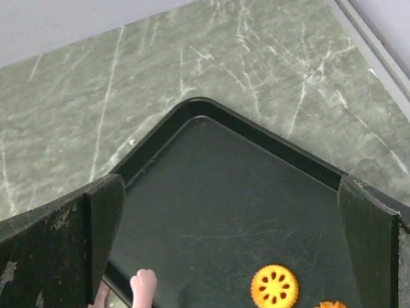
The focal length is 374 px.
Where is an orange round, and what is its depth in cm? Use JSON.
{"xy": [274, 287], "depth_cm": 36.3}
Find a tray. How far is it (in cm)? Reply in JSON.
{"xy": [217, 183], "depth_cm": 44.8}
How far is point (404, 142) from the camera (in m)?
0.435
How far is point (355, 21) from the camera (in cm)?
56.8
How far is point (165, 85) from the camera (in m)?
0.549
